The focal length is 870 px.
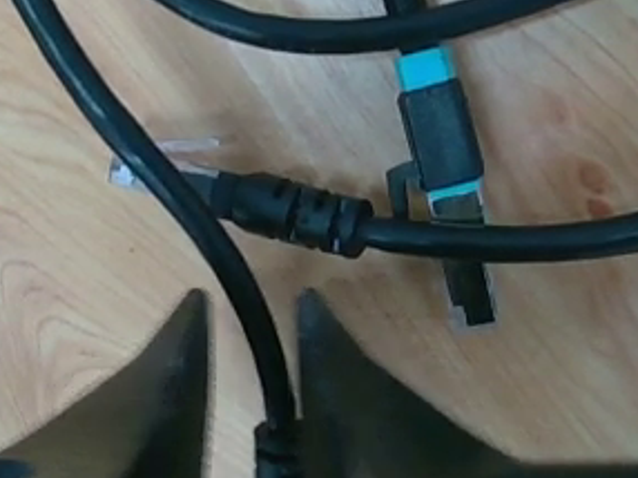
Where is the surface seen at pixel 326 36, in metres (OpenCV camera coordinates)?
(0.001, -0.030, 0.128)

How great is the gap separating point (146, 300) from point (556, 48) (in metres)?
0.09

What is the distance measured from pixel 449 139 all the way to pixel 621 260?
3.5cm

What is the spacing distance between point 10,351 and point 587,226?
118 millimetres

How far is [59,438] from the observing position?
0.271ft

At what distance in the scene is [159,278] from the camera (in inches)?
6.39

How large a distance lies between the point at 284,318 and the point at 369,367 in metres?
0.05

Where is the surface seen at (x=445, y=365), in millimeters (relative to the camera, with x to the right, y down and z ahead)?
(21, 21, 152)

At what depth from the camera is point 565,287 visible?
0.468 ft

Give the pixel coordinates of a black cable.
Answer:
(273, 396)

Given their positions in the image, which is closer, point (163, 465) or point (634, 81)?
point (163, 465)

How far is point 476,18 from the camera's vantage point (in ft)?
0.41

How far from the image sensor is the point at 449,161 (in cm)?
12.9

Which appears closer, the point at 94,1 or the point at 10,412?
the point at 94,1

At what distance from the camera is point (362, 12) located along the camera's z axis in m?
0.14

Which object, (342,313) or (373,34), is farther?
(342,313)

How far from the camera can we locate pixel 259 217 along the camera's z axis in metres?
0.14

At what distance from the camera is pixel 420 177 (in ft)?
0.43
